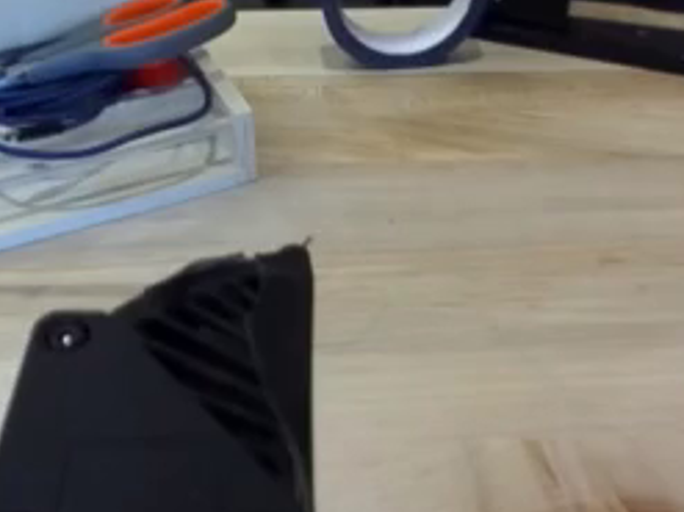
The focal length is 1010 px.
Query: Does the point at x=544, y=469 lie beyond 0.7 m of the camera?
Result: no
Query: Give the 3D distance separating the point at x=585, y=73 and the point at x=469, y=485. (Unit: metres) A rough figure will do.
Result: 0.31 m
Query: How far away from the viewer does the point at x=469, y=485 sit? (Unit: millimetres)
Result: 364 mm
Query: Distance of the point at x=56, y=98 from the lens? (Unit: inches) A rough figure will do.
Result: 18 in
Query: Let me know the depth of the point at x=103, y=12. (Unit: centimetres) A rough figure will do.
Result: 52 cm
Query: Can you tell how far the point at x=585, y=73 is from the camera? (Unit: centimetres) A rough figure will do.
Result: 59 cm
